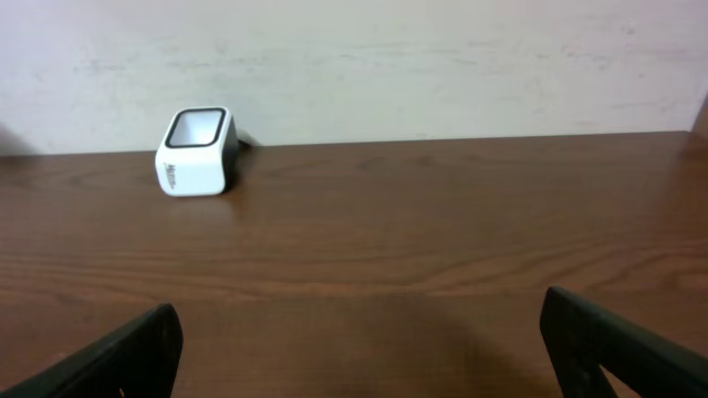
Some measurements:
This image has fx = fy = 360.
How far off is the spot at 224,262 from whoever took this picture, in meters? 0.367 m
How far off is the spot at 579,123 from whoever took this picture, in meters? 0.589 m
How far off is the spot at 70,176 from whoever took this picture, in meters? 0.553 m
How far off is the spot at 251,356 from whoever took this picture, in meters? 0.272 m
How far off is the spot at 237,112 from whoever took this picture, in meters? 0.589 m
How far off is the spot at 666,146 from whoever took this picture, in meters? 0.551 m
